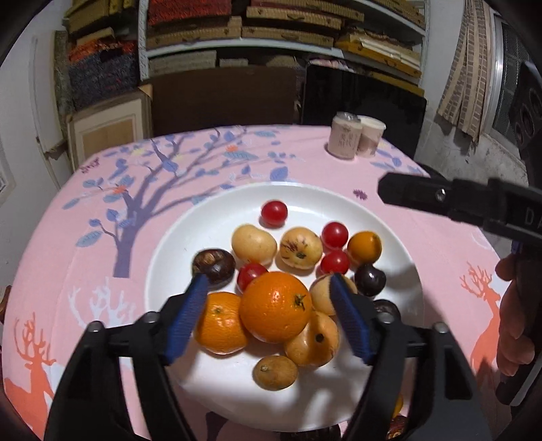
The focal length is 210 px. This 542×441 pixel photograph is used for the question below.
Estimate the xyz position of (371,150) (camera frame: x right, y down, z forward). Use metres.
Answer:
(0.238, -0.167, 0.415)

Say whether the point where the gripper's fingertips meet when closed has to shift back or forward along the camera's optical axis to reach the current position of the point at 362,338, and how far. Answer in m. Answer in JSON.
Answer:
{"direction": "back", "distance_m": 0.066}

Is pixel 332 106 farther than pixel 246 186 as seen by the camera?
Yes

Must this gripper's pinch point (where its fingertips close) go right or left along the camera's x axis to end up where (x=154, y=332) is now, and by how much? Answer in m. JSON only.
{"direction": "left", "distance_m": 0.044}

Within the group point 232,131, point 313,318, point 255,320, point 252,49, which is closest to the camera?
point 255,320

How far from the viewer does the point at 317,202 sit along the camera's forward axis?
25.6 cm

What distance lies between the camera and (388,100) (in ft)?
3.382

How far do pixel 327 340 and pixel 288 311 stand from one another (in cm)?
4.8

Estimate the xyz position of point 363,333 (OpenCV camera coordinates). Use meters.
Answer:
(0.037, 0.042, 0.066)

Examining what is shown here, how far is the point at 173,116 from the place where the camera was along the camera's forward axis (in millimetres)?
982

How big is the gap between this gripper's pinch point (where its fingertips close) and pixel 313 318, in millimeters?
46

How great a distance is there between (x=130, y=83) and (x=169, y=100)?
33.2 cm

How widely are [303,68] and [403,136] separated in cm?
89.0

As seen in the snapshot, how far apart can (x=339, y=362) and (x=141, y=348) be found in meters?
0.151

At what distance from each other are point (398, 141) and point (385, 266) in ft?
4.914

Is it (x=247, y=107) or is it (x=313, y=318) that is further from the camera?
(x=247, y=107)

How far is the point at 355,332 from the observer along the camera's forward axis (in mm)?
72

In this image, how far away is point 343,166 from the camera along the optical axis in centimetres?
38.6

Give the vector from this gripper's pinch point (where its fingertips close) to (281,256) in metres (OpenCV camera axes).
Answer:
(0.013, -0.004, 0.062)

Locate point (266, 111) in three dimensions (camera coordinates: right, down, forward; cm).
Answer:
(-0.8, -64.8, 108.9)

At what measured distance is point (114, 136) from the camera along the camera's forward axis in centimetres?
89.0

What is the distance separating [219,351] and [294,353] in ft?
0.171

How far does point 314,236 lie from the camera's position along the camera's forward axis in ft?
0.619

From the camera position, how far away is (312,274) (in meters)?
0.201

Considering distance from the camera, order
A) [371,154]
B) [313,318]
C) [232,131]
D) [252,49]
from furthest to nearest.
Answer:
[252,49] → [232,131] → [371,154] → [313,318]

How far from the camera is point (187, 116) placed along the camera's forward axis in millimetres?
1005

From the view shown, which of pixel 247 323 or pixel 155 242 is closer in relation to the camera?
pixel 247 323
